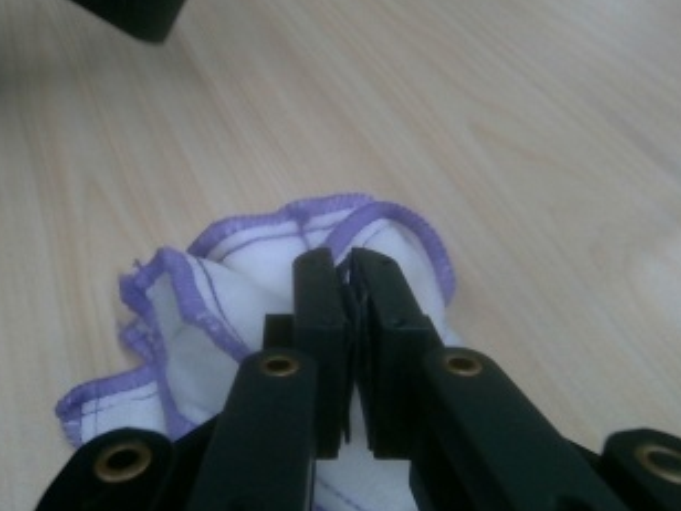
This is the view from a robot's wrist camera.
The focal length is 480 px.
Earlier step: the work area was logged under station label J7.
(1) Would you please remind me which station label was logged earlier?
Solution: Station label J7.
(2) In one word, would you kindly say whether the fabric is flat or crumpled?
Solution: Crumpled.
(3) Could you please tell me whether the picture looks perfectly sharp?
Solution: No, the picture looks somewhat soft and grainy.
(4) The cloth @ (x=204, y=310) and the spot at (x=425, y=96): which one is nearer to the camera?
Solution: The cloth @ (x=204, y=310)
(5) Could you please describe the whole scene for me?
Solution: A black gripper reaches in from the bottom of the view over a white cloth with purple edging. The cloth lies bunched up on a light surface with a wood-grain pattern. Part of a dark object also shows at the top left.
